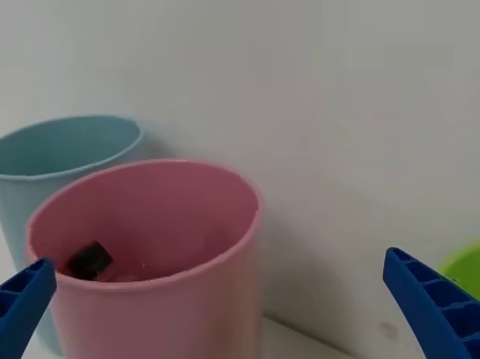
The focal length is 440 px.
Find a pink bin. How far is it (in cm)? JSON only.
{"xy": [166, 338], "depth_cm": 25.3}
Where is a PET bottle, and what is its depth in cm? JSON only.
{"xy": [91, 260], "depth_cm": 36.6}
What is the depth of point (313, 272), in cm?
43.8
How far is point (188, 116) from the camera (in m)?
0.462
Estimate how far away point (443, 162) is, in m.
0.327
